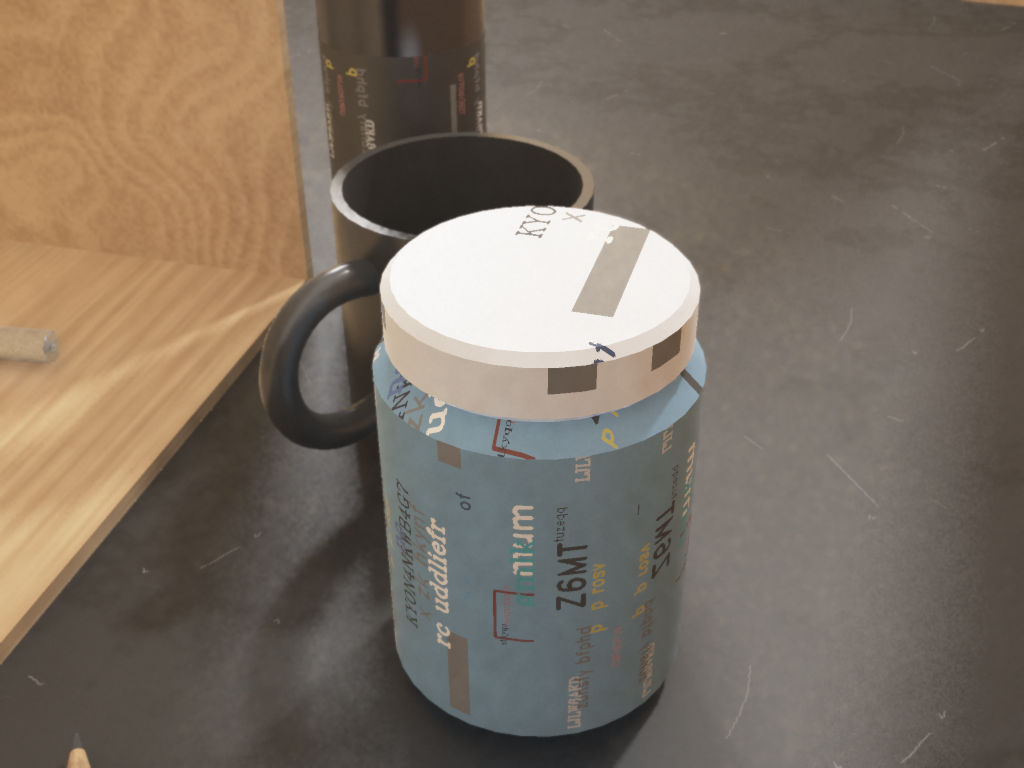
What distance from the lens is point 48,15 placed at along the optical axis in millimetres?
399

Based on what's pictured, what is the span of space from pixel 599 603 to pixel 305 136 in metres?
0.366

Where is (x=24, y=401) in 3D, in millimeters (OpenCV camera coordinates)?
(-149, 5, 368)

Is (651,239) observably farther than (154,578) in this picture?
No

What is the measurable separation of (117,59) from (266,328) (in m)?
0.102

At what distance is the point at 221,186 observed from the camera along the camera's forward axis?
41.8cm

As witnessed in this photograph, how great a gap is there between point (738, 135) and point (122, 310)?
28.7 centimetres

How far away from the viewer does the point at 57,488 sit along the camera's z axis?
0.333 m

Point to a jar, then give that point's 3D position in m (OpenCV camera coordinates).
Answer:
[538, 463], at (0.005, 0.014, 0.219)

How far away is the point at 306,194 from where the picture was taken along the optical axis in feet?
1.643

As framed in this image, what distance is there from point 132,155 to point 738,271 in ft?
0.722

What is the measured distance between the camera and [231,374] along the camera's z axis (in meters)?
0.383

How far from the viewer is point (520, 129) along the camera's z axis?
0.557 metres

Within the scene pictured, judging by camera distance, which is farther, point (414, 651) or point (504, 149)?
point (504, 149)

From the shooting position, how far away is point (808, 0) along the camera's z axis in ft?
2.364

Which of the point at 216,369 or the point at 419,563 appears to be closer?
the point at 419,563

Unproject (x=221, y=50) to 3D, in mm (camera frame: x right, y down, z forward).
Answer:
(-94, -107, 389)

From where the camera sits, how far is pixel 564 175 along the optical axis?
34.6 centimetres
